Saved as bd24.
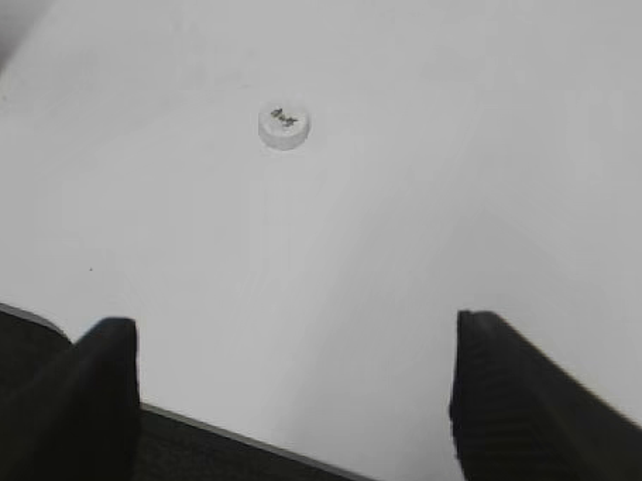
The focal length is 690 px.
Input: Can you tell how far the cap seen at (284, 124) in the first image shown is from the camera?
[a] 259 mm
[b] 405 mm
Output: b
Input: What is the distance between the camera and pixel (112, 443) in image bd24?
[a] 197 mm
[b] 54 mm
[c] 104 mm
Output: c
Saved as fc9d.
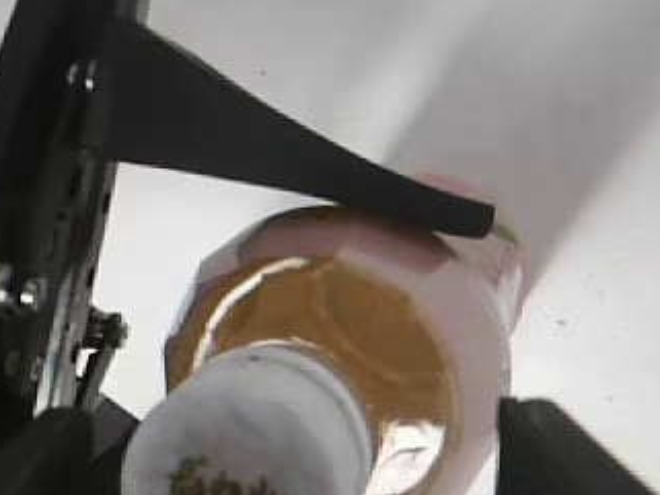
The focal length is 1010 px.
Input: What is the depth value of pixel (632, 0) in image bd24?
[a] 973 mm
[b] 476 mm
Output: b
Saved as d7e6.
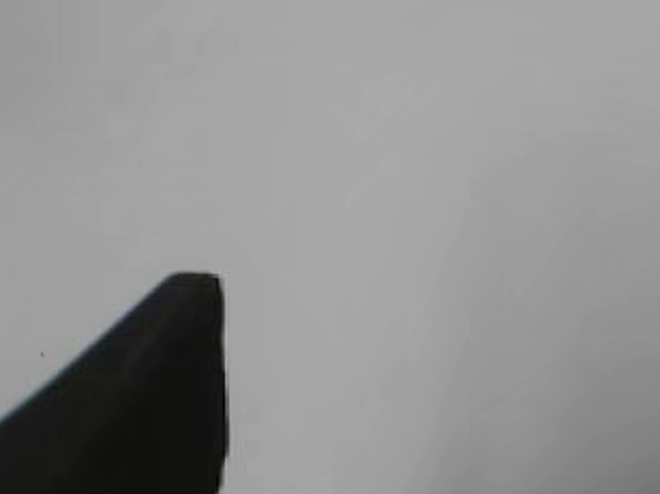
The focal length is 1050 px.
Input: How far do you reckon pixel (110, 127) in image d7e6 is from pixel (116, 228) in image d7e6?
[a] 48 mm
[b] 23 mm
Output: a
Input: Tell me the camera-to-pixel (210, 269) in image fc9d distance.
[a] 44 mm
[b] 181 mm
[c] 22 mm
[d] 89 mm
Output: b
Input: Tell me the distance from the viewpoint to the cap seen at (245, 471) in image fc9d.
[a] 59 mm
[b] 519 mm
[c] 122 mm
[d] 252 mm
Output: c
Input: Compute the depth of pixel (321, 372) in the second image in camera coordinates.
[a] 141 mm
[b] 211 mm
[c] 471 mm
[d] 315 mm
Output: a
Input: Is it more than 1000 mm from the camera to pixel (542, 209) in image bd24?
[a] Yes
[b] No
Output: b
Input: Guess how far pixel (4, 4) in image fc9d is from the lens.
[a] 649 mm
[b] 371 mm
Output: b
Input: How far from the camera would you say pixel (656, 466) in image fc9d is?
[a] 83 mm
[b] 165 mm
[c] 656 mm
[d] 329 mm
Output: d
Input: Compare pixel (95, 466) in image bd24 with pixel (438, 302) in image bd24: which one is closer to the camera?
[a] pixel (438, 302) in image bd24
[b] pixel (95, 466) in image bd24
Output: b
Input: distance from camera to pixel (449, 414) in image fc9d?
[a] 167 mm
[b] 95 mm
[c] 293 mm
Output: a
